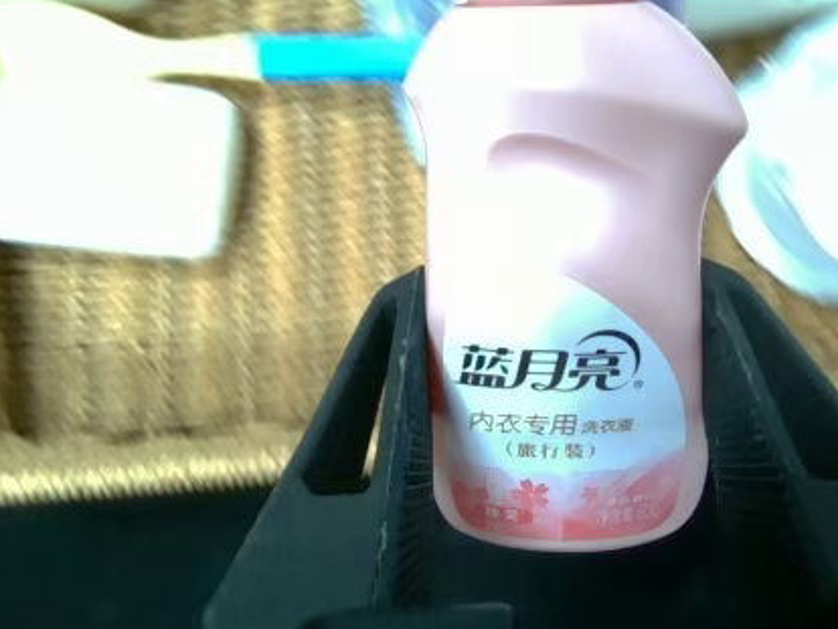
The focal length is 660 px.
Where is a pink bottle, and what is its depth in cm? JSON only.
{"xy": [581, 118], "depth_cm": 8.7}
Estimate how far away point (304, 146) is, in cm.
25.5
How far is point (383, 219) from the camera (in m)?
0.25
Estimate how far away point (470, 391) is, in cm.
10.0
